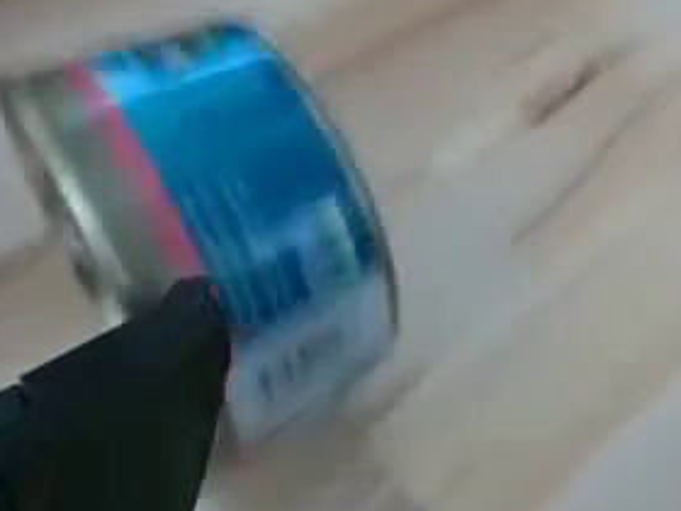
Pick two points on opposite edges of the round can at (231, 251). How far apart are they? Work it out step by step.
Actual size ≈ 7.4 cm
Edge pixels: (130, 47), (312, 413)
Size in the image = sqrt((312 - 130)^2 + (413 - 47)^2) = 409 px
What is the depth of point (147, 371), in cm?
8.0
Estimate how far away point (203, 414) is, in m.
0.094
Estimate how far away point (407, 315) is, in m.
0.200
